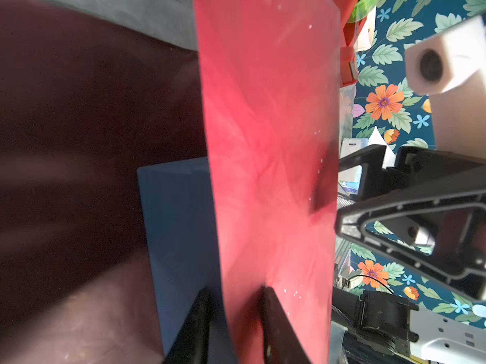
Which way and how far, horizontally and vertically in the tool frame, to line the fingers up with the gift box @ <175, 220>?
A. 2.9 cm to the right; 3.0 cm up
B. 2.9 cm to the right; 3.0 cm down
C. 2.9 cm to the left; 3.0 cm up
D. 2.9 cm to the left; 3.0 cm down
C. 2.9 cm to the left; 3.0 cm up
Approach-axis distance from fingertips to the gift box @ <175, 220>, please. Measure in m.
0.017 m
